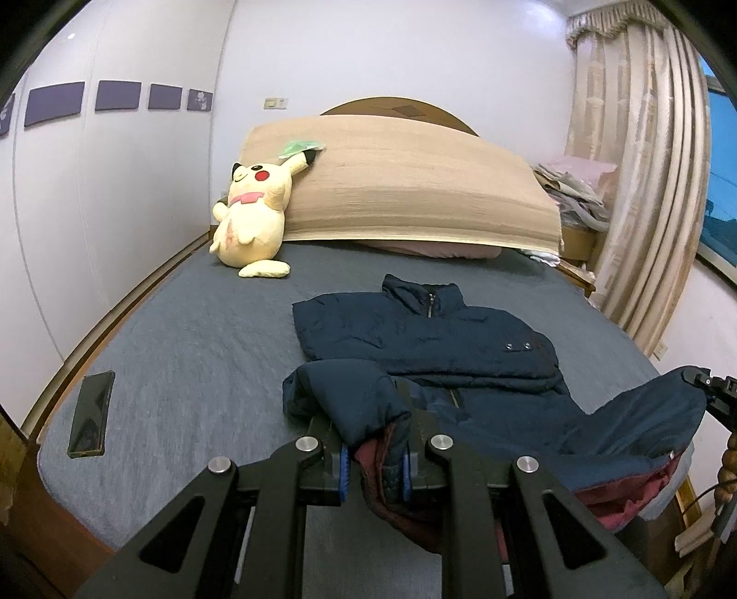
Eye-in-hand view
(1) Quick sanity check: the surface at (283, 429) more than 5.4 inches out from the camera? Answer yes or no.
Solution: Yes
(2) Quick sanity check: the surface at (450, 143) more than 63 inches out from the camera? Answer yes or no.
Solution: No
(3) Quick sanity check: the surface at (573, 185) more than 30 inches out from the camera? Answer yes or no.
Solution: Yes
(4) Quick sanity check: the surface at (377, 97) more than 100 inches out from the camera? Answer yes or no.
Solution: No
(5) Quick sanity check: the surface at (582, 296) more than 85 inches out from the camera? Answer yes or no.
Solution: No
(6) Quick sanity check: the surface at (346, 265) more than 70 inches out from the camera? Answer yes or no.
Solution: No
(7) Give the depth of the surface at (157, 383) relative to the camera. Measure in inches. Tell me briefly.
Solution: The camera sees the surface at (157, 383) at a depth of 13.0 inches.
